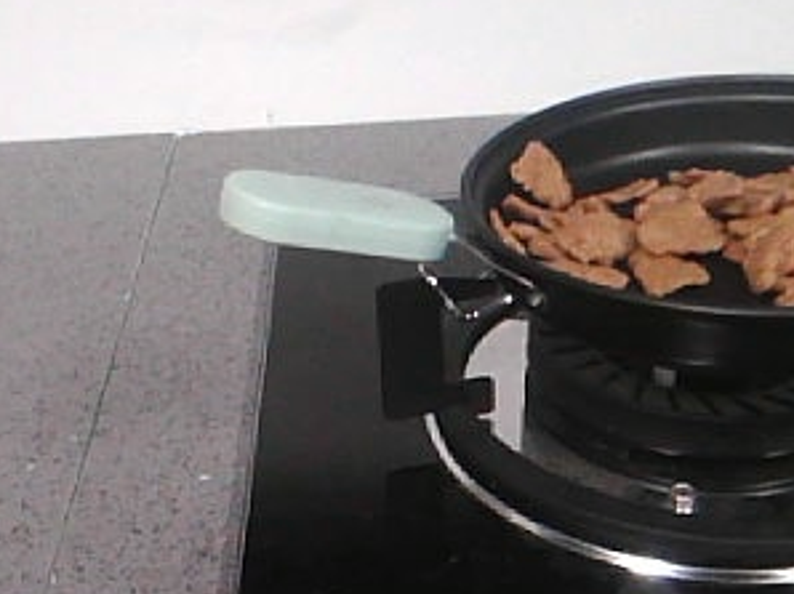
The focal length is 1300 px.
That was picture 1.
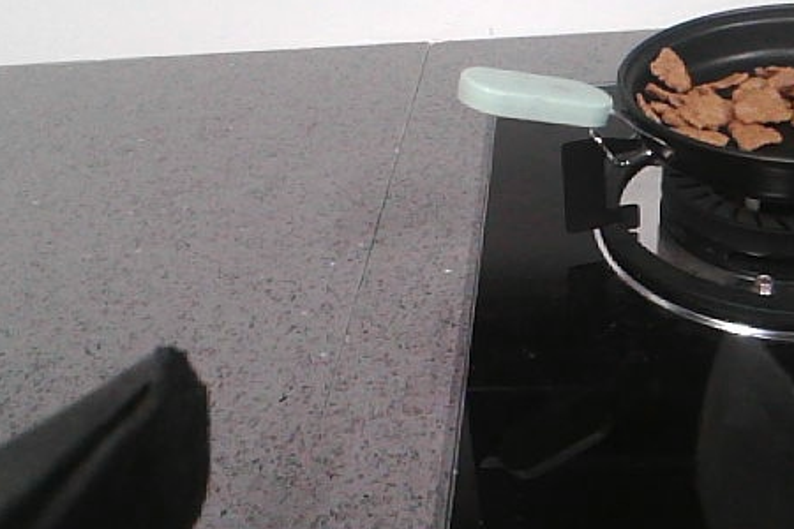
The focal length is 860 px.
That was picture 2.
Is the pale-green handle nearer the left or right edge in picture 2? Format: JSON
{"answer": "right"}
